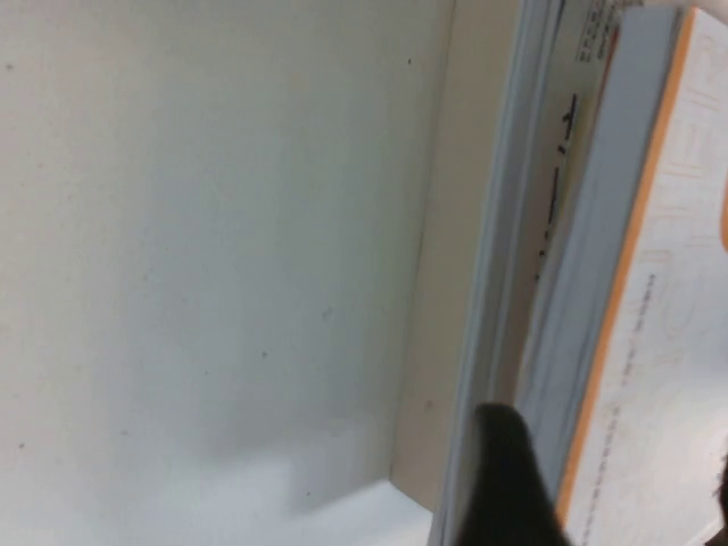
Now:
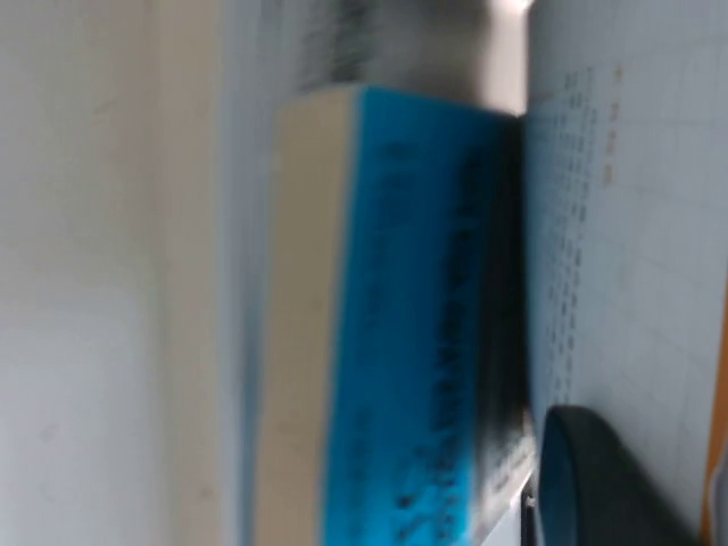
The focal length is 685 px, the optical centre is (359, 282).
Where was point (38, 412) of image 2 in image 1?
[325, 300]
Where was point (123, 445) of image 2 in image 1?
[374, 350]
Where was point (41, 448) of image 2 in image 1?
[320, 330]
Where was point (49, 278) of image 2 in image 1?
[355, 195]
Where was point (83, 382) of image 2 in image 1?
[358, 287]
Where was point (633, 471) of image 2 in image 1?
on the gripper
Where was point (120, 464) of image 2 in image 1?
[368, 366]
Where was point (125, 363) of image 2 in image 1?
[390, 282]
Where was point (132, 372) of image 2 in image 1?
[393, 292]
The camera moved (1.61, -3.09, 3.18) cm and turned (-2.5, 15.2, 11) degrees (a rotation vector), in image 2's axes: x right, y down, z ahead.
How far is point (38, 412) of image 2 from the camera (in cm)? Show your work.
Match in image 1: (325, 300)
Lens distortion: small
With the camera's turn undone = (325, 300) rotated by (2.5, -15.2, -11) degrees = (139, 295)
Parallax in y = 295 - 412 = -117 px
Pixels from centre = 295 - 282 = 13 px
Depth = (focal length * move down - pixels from centre * move ahead) / parallax = (685 * (-3.09) - 13 * 3.18) / (-117) = (-2116.65 - 41.34) / (-117) = -2157.99 / (-117) = 18.4 cm
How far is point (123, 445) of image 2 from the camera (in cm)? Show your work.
Match in image 1: (374, 350)
Lens distortion: small
With the camera's turn undone = (374, 350) rotated by (2.5, -15.2, -11) degrees = (201, 335)
Parallax in y = 335 - 445 = -110 px
Pixels from centre = 335 - 282 = 53 px
Depth = (focal length * move down - pixels from centre * move ahead) / parallax = (685 * (-3.09) - 53 * 3.18) / (-110) = (-2116.65 - 168.54) / (-110) = -2285.19 / (-110) = 20.8 cm
